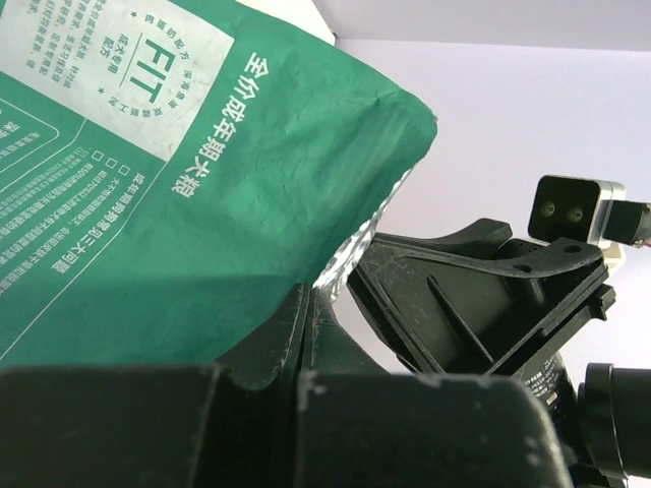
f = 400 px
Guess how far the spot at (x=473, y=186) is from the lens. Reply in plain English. The camera sees the spot at (x=473, y=186) at a depth of 80.4cm.
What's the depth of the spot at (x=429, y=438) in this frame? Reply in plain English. The camera sees the spot at (x=429, y=438) at a depth of 3.0cm.
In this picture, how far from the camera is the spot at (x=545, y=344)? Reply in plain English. The z-distance from the camera to the spot at (x=545, y=344) is 18.2cm.
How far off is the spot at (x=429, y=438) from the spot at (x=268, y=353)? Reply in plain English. Measured point to point, the spot at (x=268, y=353) and the spot at (x=429, y=438) are 5.7cm apart.
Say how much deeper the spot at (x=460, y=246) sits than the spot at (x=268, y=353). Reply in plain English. Relative to the camera, the spot at (x=460, y=246) is deeper than the spot at (x=268, y=353) by 12.8cm.
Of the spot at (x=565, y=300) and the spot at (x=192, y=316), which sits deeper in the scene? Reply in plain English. In this photo, of the spot at (x=565, y=300) and the spot at (x=192, y=316), the more distant one is the spot at (x=565, y=300).
